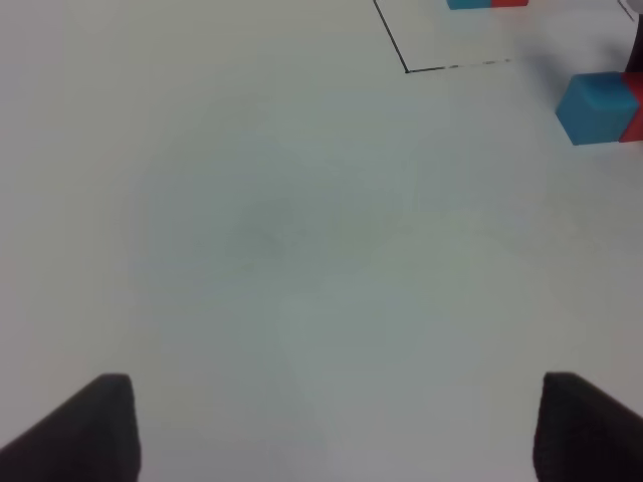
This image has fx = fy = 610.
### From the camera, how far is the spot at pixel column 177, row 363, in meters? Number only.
0.359

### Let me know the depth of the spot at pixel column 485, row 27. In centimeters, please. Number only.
58.5

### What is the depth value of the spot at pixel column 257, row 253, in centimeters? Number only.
41.0

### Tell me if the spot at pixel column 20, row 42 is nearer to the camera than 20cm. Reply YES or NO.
NO

